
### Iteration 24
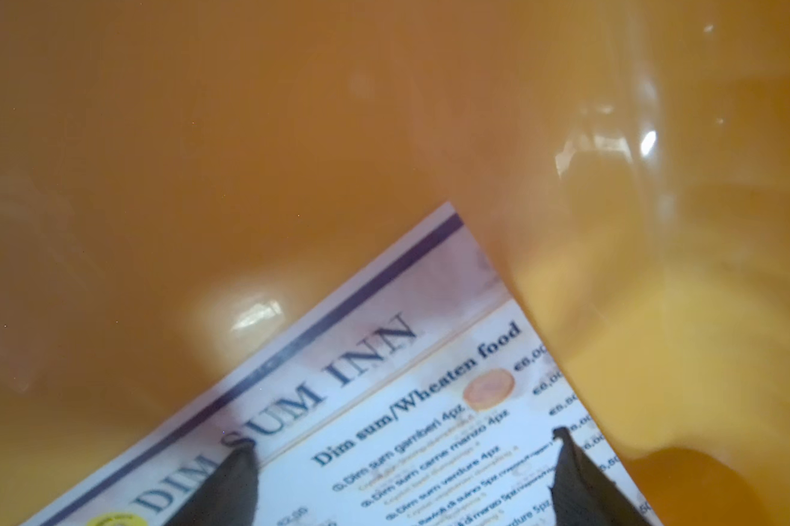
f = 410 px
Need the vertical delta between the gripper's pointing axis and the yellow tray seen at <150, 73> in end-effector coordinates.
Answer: Up 3.2 inches

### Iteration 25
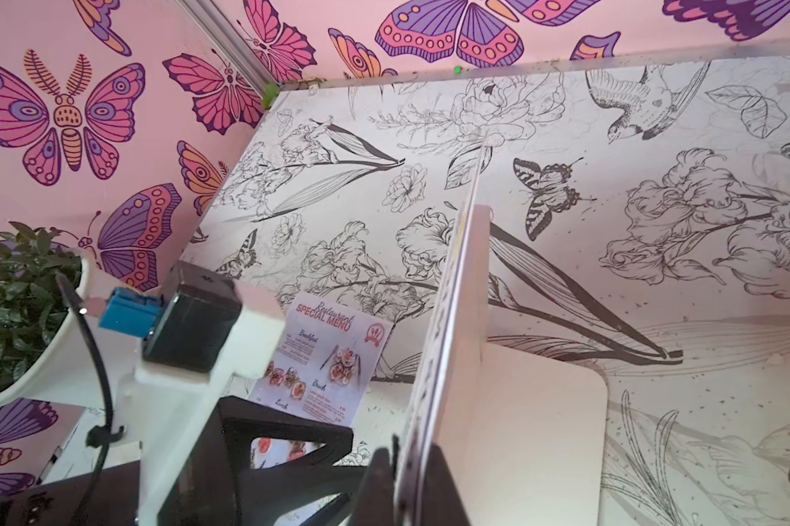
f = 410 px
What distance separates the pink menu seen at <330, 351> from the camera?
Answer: 16.7 inches
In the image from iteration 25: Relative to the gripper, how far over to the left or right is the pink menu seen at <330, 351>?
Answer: Left 3.1 inches
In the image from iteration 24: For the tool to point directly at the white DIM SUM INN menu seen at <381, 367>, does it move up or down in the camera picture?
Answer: Up
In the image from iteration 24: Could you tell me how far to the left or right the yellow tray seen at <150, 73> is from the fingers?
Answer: Left 1.4 inches
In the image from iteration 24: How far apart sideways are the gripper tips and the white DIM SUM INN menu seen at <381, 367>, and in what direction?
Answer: Left 0.2 inches
